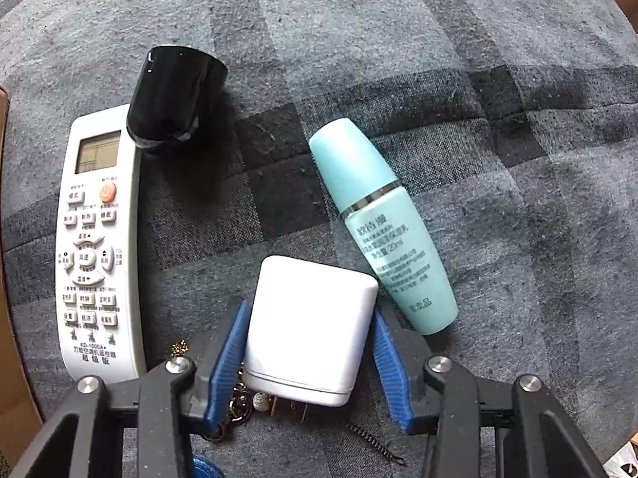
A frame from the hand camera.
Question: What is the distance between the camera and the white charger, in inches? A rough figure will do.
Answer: 4 inches

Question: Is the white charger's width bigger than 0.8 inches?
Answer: yes

